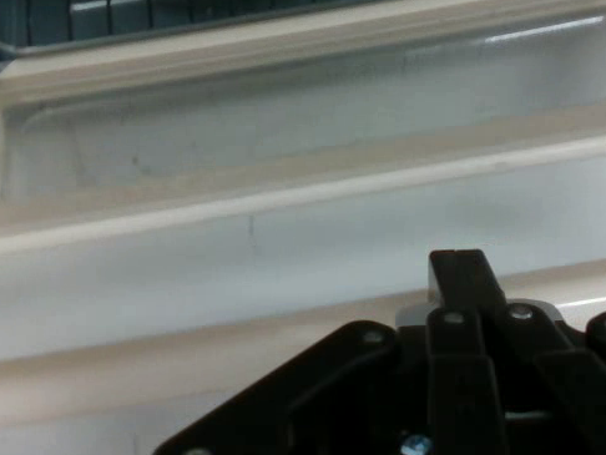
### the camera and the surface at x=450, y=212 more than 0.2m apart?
Yes.

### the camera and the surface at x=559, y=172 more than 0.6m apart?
No.

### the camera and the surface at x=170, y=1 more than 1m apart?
No.

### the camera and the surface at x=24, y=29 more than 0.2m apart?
Yes.

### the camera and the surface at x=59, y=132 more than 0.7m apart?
No.

